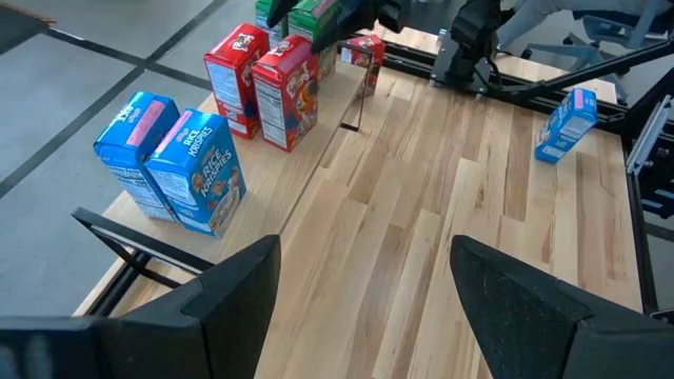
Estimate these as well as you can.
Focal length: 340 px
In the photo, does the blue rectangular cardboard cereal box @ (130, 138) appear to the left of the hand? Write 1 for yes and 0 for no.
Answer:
1
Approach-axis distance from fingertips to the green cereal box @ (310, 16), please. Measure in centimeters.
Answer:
The green cereal box @ (310, 16): 37.2 cm.
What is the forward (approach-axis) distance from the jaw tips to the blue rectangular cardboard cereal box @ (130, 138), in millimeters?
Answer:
Estimated 194 mm.
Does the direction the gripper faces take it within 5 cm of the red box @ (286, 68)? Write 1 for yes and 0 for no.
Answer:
0
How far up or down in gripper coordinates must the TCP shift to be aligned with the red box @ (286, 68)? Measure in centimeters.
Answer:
Move 5.5 cm up.
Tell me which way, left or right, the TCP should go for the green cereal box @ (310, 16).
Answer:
left
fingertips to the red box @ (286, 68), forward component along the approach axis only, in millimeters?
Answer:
Approx. 286 mm.
